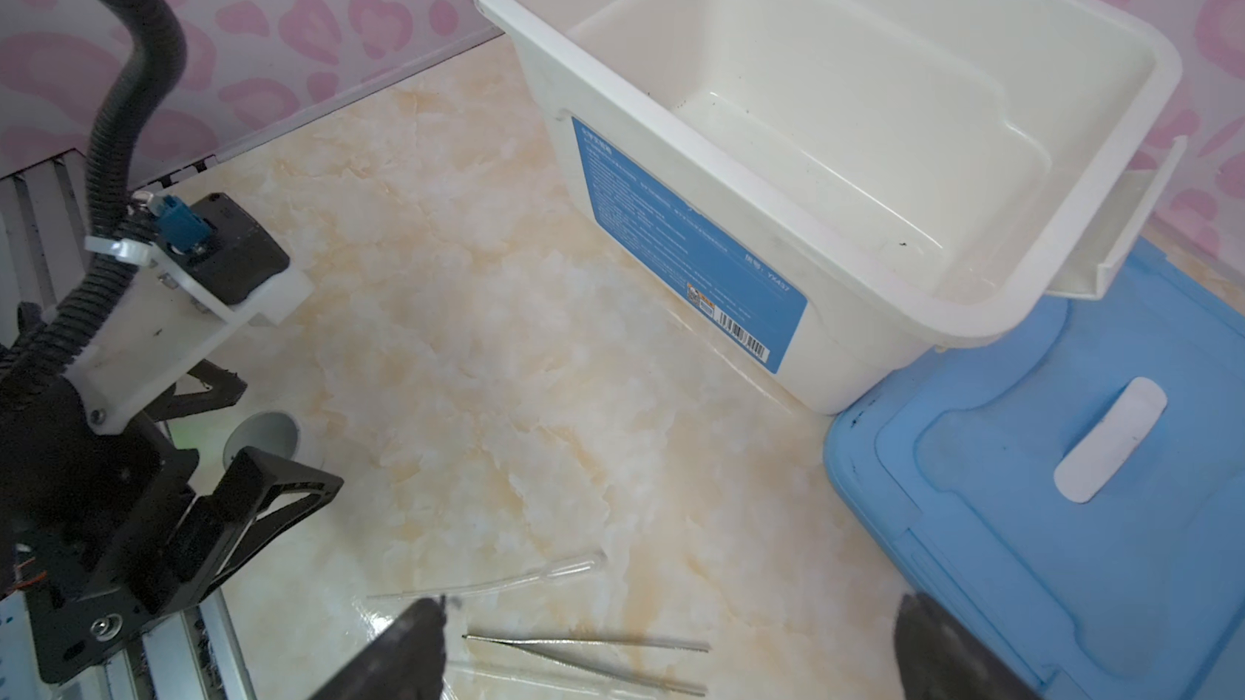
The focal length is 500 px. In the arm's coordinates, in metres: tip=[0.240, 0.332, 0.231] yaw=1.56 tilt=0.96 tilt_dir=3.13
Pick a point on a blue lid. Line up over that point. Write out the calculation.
Blue lid: at (1140, 595)
Going straight down, the gripper lands at: (665, 624)
Gap right in the picture ≈ 0.278 m
Gap up in the picture ≈ 0.013 m
Picture right, in the arm's axes = (cos(yaw), sin(yaw)) = (cos(1.56), sin(1.56)) = (0.011, 1.000)
Picture up, in the arm's axes = (-sin(yaw), cos(yaw)) = (-1.000, 0.011)
Move = gap right × picture right + gap up × picture up = 0.278 × (0.011, 1.000) + 0.013 × (-1.000, 0.011) = (-0.010, 0.278) m
Goal = tip + move = (0.240, 0.332) + (-0.010, 0.278) = (0.230, 0.610) m
Distance to move = √((-0.010)² + 0.278²) = 0.278 m
Already lined up (within 0.02 m)? 0.278 ≥ 0.02, so no
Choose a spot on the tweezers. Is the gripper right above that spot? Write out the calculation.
Tweezers: at (528, 644)
Going straight down, the gripper lands at: (665, 624)
Gap right in the picture ≈ -0.079 m
Gap up in the picture ≈ -0.009 m
Picture right, in the arm's axes = (cos(yaw), sin(yaw)) = (cos(1.56), sin(1.56)) = (0.011, 1.000)
Picture up, in the arm's axes = (-sin(yaw), cos(yaw)) = (-1.000, 0.011)
Move = gap right × picture right + gap up × picture up = -0.079 × (0.011, 1.000) + (-0.009) × (-1.000, 0.011) = (0.008, -0.079) m
Goal = tip + move = (0.240, 0.332) + (0.008, -0.079) = (0.248, 0.253) m
Distance to move = √(0.008² + (-0.079)²) = 0.079 m
Lined up (within 0.02 m)? 0.079 ≥ 0.02, so no
